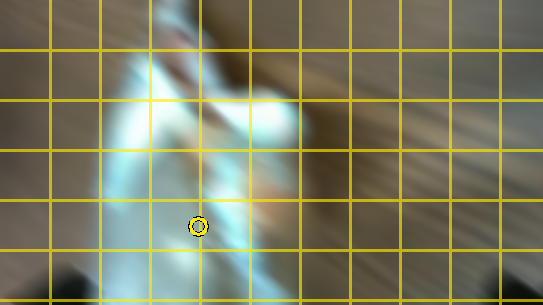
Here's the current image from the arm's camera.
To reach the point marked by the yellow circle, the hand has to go left.
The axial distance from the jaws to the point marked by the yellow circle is 5.4 cm.
